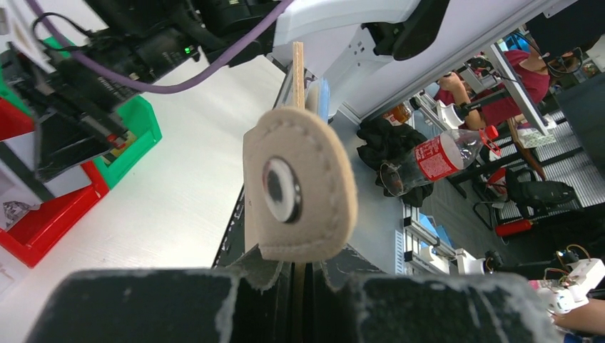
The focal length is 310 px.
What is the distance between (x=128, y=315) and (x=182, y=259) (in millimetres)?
488

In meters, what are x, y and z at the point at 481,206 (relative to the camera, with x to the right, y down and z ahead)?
(2.189, 0.422, 3.849)

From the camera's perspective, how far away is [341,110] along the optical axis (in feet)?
3.123

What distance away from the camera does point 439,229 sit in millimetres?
2496

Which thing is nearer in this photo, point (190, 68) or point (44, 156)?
point (44, 156)

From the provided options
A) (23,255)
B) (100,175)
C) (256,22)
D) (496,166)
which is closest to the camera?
(256,22)

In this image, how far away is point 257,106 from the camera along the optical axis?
0.722 m

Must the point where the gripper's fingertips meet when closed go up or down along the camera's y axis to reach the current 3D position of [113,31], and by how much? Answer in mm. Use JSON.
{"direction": "up", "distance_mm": 134}

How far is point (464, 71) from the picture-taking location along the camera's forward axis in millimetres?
964

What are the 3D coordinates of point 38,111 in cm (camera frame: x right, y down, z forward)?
(-22.6, -5.1, 25.7)

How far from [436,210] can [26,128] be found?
3.040m

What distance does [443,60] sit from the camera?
821 mm

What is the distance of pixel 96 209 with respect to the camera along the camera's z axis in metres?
0.423

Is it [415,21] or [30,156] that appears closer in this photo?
[30,156]

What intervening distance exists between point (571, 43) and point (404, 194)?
0.590m

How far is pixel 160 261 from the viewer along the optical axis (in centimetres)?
44.9

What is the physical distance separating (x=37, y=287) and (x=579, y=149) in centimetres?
485.6

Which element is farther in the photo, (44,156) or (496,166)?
(496,166)

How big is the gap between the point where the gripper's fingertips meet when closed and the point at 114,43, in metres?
0.241

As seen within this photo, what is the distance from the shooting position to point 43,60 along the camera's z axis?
0.240m

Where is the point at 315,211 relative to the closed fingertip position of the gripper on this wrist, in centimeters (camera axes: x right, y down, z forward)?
(0.4, -1.1, -8.8)

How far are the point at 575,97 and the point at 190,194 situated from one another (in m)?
4.848

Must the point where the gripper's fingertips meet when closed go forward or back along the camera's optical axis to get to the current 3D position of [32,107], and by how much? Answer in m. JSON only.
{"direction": "forward", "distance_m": 0.102}

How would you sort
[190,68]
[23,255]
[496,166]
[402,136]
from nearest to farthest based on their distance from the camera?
[23,255] → [190,68] → [402,136] → [496,166]

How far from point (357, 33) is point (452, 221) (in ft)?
9.916

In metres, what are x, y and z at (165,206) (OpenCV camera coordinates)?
(-0.224, 0.054, 0.487)

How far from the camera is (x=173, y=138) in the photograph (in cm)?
54.4
